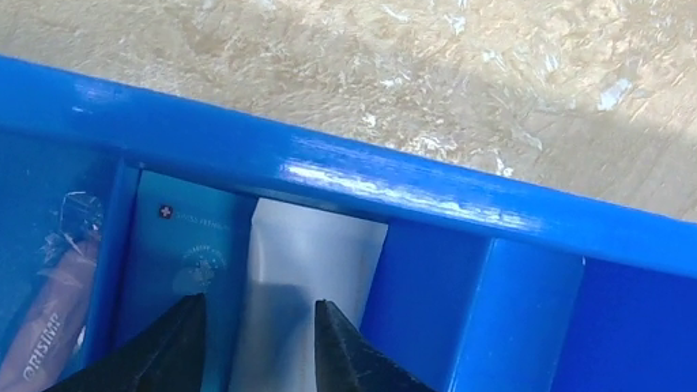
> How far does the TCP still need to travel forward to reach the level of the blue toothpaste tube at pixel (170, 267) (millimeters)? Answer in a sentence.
The along-axis distance from the fingertips to the blue toothpaste tube at pixel (170, 267) works out to 11 mm.
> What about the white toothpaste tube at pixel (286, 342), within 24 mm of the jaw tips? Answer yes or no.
yes
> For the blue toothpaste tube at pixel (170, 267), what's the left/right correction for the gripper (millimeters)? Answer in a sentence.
The horizontal offset in the image from the tool tip to the blue toothpaste tube at pixel (170, 267) is 25 mm left.
